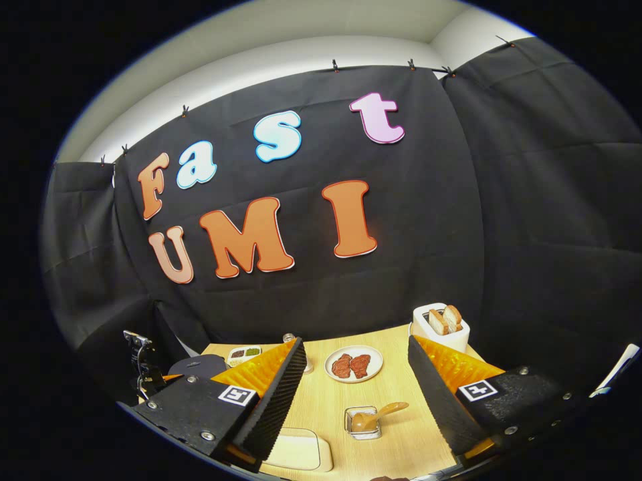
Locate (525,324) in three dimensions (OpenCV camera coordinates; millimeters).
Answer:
(767, 373, 480)

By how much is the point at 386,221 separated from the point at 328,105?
557 mm

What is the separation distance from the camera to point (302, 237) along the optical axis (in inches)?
30.10

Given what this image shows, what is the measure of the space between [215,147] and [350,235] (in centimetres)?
68.5

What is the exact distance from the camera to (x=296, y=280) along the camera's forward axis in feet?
2.62

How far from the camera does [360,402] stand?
42.6 cm

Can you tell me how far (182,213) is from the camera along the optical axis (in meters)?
0.79

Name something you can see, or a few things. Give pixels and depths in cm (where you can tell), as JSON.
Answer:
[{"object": "two-part dish", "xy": [245, 351], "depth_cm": 79.7}, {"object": "cream container", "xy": [297, 453]}]

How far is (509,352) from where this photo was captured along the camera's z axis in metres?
0.53

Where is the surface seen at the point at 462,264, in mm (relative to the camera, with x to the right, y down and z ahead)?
(576, 114, 743)

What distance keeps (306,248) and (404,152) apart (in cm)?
54.2

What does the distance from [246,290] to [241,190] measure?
1.450 ft

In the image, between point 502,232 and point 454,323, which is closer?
point 454,323

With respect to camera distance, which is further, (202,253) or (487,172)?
(202,253)

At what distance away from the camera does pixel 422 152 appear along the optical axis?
0.68 meters

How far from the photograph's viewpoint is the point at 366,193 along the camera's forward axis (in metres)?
0.73

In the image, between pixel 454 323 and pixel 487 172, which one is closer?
pixel 454 323

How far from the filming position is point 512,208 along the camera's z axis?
1.753 ft
